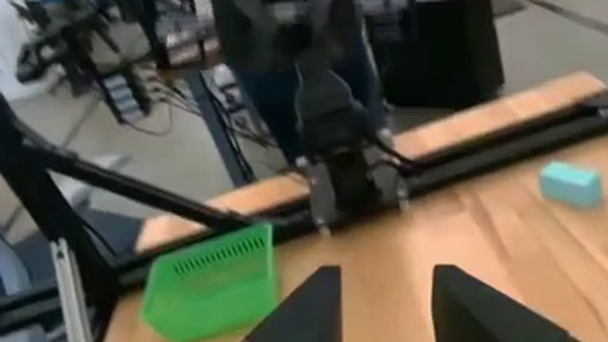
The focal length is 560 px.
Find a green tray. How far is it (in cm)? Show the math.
Position in the image: (233, 260)
Edge pixels: (141, 311), (274, 267)
Apparent size = √((274 − 141)² + (311 − 267)²) = 140 px
Real size ≈ 15.4 cm
Distance from the camera = focal length × real size ÷ apparent size = 560 × 15.4 ÷ 140 = 61.6 cm
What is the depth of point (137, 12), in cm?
197.1
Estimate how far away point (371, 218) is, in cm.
70.9
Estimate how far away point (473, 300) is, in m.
0.087
